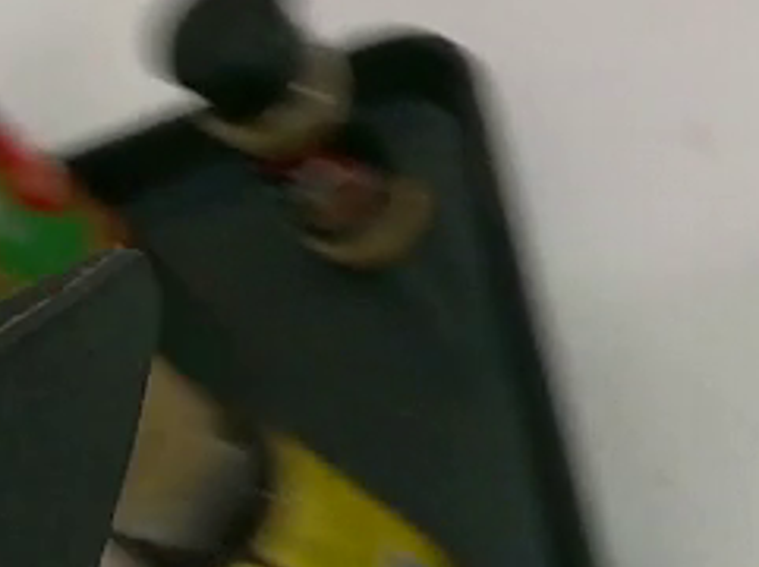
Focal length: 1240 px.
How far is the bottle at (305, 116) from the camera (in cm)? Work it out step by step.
True size ≈ 3.6 cm
Edge pixels: (256, 160), (351, 77)
Size in pixels = √((351 - 256)² + (160 - 77)²) = 126 px
Depth = focal length × true size / size in pixels = 1240 × 3.6 / 126 = 35.4 cm
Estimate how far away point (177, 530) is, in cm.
22.7
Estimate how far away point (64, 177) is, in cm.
40.0
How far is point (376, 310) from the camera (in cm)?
39.3
